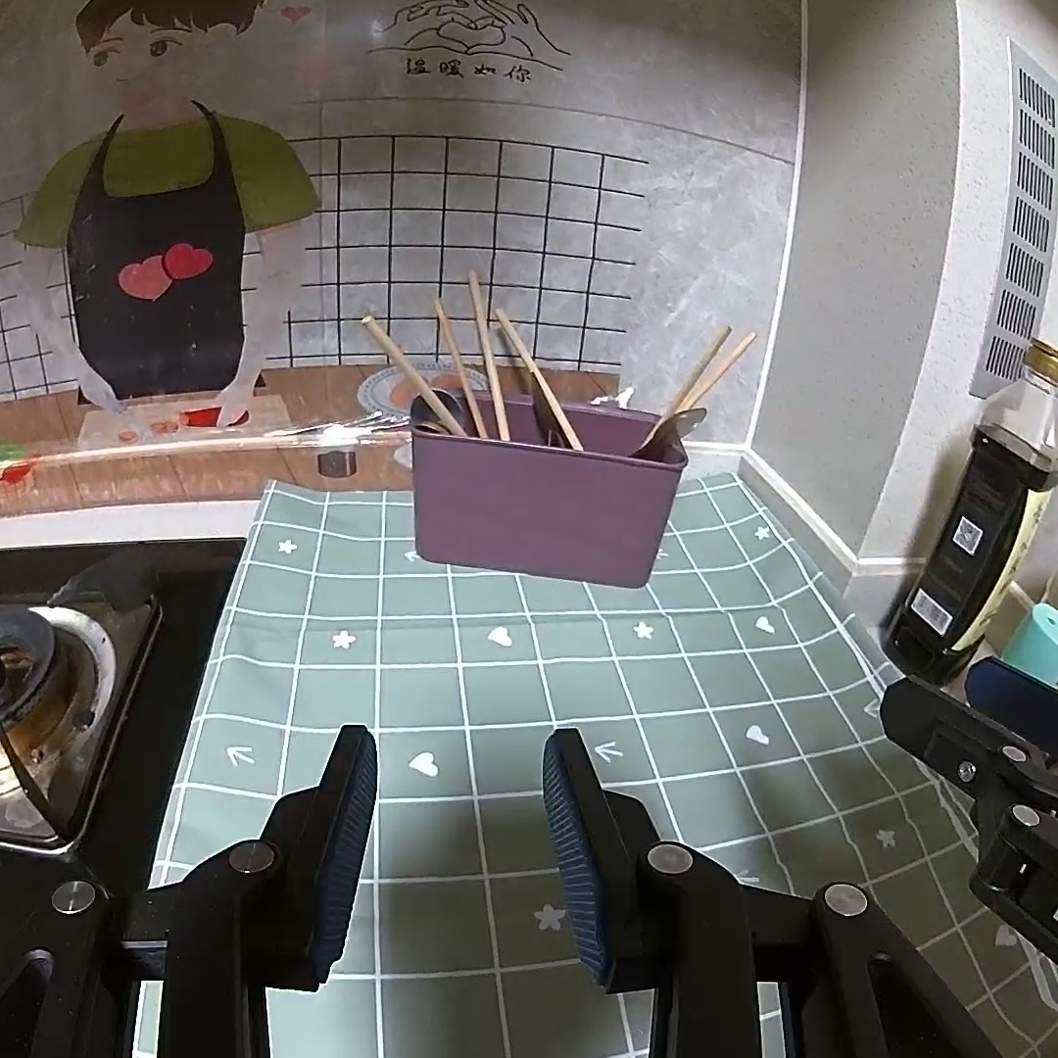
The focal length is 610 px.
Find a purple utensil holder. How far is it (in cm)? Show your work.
Location: (532, 508)
Opposite edges: (412, 469), (672, 504)
Span in pixels = √((672 − 412)² + (504 − 469)²) = 262 px
Actual span ≈ 17.9 cm
Depth = focal length × actual span / span in pixels = 610 × 17.9 / 262 = 41.7 cm
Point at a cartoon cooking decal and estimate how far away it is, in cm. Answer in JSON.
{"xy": [151, 208], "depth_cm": 36.5}
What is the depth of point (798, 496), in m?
0.458
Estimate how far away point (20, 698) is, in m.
0.268
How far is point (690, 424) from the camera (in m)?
0.394
